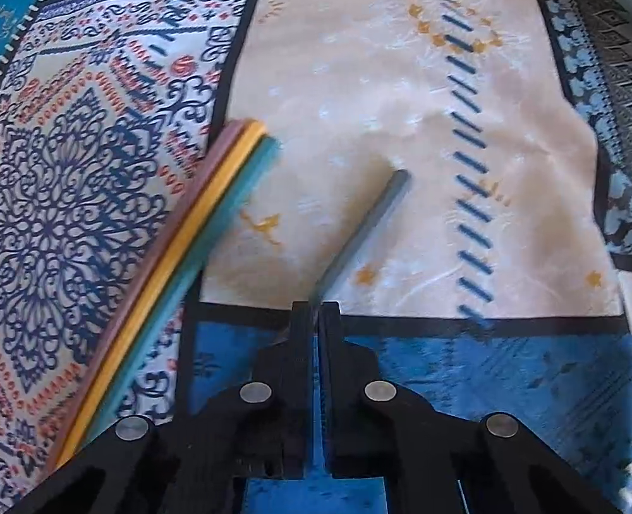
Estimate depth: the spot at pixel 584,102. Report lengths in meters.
about 0.15 m
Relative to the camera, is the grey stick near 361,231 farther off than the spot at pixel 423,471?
yes
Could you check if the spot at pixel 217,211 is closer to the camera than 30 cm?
yes
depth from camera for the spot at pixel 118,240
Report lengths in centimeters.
about 14 cm
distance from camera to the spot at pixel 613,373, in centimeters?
about 11 cm
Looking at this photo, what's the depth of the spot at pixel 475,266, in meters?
about 0.14 m
